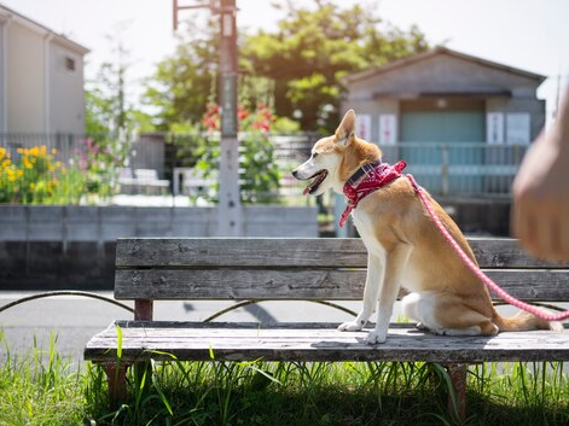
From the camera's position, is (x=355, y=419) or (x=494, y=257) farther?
(x=494, y=257)

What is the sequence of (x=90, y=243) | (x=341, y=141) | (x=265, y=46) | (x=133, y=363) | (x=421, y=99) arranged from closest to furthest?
1. (x=133, y=363)
2. (x=341, y=141)
3. (x=90, y=243)
4. (x=421, y=99)
5. (x=265, y=46)

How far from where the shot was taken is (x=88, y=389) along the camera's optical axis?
3.24 meters

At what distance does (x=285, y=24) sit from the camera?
35539 mm

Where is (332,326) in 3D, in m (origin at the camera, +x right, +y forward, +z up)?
(0.30, 3.67, -0.70)

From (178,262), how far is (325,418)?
131cm

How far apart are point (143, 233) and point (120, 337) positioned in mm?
7857

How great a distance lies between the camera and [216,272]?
12.4 ft

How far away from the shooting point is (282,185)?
39.0 feet

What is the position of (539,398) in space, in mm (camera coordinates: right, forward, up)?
(1407, 3260, -1027)

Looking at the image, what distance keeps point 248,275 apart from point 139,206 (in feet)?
24.0

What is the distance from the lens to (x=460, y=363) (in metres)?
2.93

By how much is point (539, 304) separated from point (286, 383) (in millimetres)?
2084

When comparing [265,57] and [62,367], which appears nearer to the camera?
[62,367]

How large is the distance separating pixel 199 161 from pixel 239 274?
834 centimetres

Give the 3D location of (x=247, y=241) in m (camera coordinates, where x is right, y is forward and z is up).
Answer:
(-0.24, 3.78, -0.18)

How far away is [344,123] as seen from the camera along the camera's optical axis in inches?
141

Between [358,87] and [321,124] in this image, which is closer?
[358,87]

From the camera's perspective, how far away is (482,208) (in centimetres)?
1471

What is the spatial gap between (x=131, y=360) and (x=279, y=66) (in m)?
33.0

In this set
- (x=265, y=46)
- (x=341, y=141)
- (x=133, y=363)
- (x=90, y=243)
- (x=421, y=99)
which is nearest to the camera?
(x=133, y=363)

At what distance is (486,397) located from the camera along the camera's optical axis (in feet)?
10.9

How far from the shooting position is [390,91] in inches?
709
